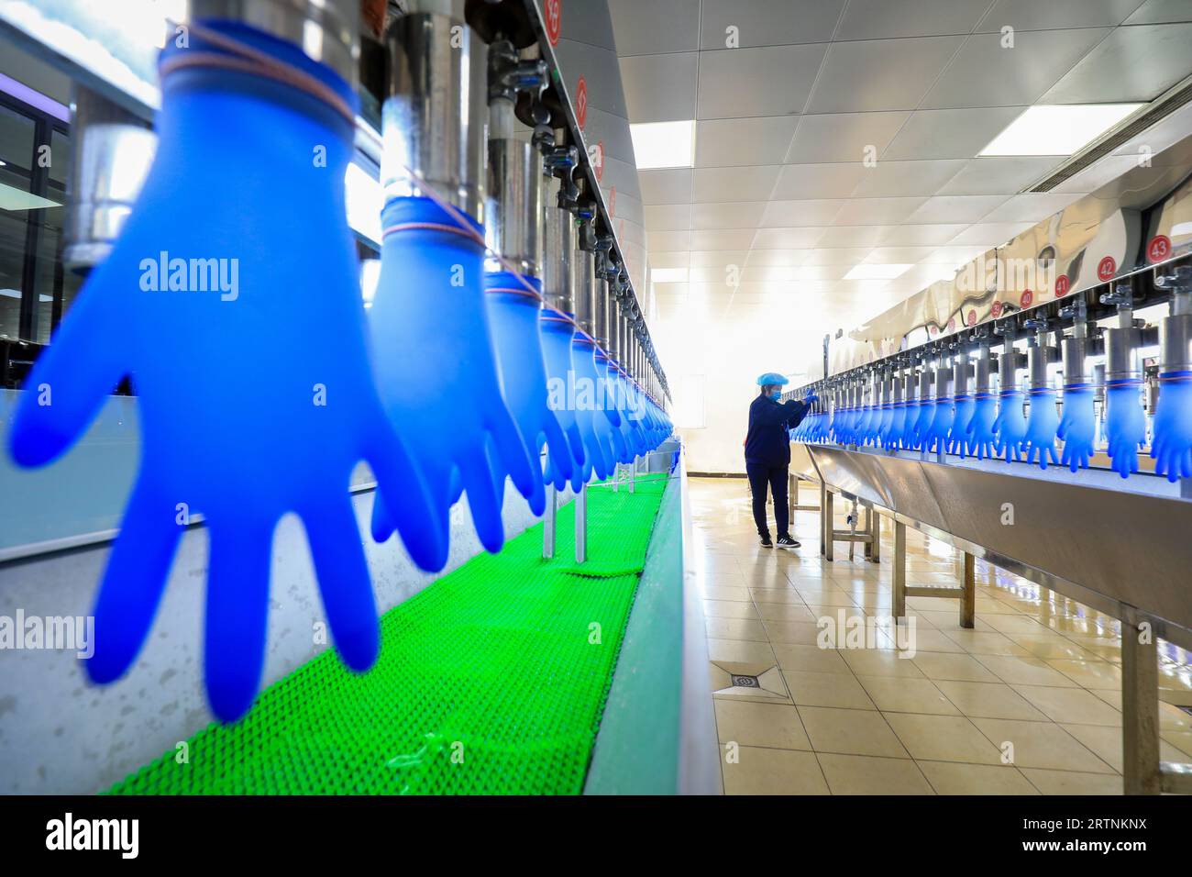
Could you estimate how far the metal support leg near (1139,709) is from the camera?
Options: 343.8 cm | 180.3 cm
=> 180.3 cm
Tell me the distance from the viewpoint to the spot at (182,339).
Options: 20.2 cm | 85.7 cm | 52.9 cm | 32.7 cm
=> 52.9 cm
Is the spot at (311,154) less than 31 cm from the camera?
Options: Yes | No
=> No
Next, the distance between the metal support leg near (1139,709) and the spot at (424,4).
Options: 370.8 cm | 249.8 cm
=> 249.8 cm
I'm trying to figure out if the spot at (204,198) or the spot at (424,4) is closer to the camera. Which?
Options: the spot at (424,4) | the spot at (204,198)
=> the spot at (204,198)
